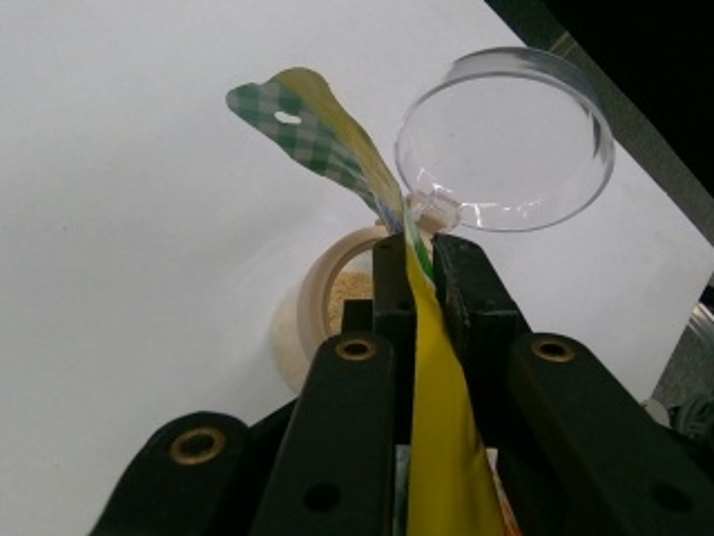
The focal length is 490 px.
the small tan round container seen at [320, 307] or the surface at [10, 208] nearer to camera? That's the small tan round container seen at [320, 307].
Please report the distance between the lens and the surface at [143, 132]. Somewhere near 28.7cm.
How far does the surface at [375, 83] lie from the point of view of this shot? About 34.9cm.
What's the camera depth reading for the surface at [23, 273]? Somewhere near 25.0cm.
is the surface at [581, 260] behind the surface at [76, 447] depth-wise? Yes
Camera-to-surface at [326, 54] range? Roughly 34.1cm from the viewpoint.
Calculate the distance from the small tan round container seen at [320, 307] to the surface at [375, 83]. I get 21.3cm.
